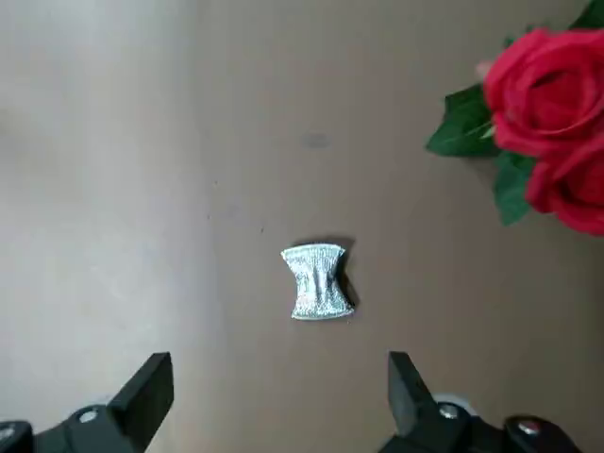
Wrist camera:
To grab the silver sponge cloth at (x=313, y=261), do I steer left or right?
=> Right, no doubt.
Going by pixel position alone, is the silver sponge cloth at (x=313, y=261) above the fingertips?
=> Yes.
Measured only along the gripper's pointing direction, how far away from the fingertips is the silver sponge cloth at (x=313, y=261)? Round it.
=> The silver sponge cloth at (x=313, y=261) is 15in ahead.
